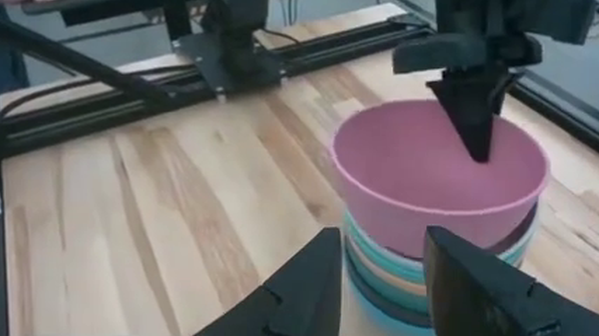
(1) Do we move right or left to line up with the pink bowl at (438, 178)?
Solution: right
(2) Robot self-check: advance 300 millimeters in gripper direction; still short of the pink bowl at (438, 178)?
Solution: No.
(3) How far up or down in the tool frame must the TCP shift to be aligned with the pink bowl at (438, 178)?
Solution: 86 millimeters down.
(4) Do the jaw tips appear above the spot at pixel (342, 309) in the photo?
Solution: Yes.
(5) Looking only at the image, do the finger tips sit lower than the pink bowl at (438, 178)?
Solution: Yes.
